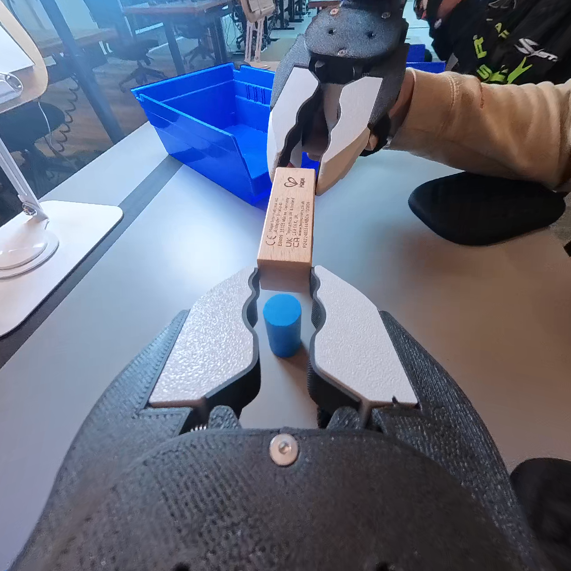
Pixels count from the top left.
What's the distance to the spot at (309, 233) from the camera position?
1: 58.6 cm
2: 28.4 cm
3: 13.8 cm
3: 13.8 cm
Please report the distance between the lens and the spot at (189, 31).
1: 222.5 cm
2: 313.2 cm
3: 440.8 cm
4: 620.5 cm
2: 313.2 cm
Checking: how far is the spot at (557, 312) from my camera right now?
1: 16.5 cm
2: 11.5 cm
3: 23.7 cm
3: 23.7 cm
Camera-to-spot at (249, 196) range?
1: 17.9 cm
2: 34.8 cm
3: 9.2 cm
2: 34.8 cm
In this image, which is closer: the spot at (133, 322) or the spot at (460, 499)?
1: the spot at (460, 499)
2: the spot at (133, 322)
1: the spot at (460, 499)
